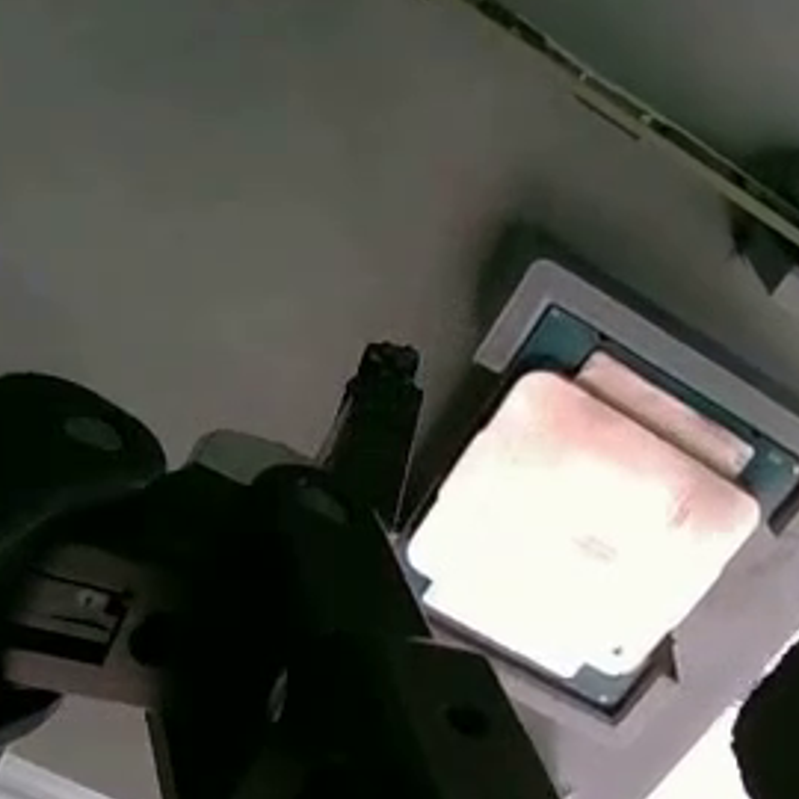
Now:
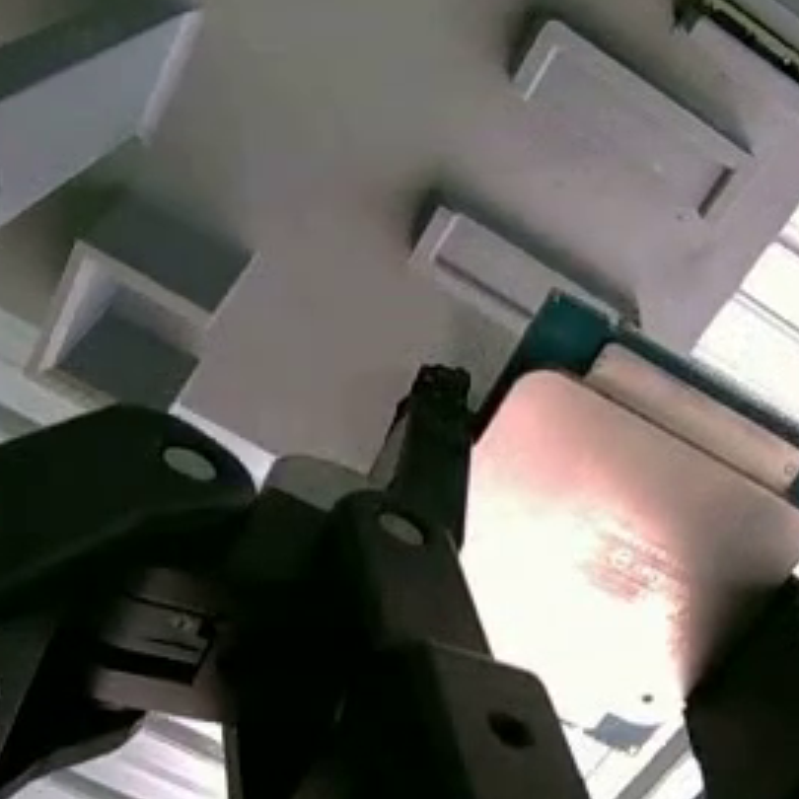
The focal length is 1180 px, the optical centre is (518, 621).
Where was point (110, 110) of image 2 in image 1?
out of view
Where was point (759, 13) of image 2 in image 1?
out of view
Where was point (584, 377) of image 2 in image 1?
moved
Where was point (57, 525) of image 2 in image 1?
on the gripper
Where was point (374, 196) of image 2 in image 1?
hidden
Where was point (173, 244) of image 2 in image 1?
out of view
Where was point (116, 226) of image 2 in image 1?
out of view
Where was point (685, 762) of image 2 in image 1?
out of view
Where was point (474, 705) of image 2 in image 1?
on the gripper
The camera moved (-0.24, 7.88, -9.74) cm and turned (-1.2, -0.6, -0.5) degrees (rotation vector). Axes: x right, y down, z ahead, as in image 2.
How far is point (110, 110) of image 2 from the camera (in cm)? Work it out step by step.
Same point in image 1: out of view, so can't triangulate
Depth ≈ 24.3 cm
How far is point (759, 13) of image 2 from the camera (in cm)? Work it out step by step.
Same point in image 1: out of view, so can't triangulate
Depth ≈ 24.2 cm
